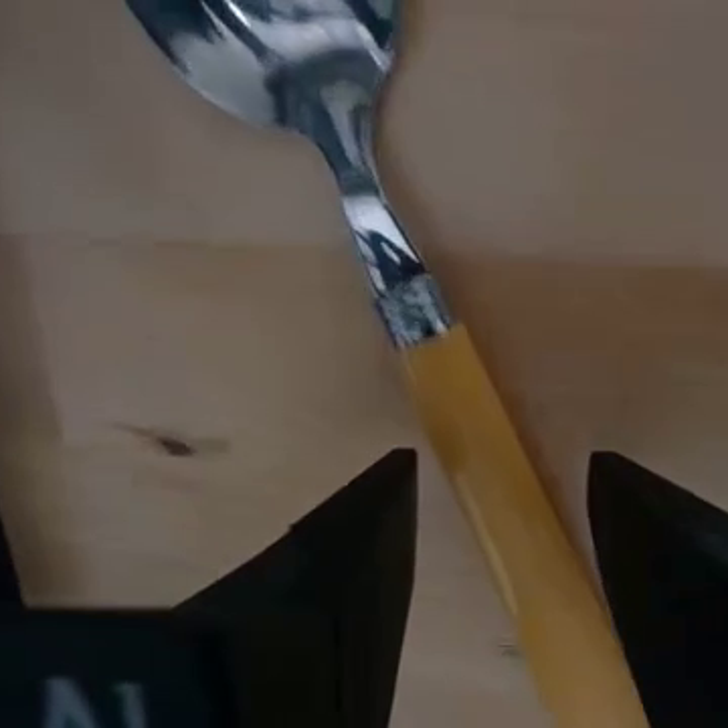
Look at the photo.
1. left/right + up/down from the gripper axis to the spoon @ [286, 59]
3.7 centimeters to the left / 6.7 centimeters up
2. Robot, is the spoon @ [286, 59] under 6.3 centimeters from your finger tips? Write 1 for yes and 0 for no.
0
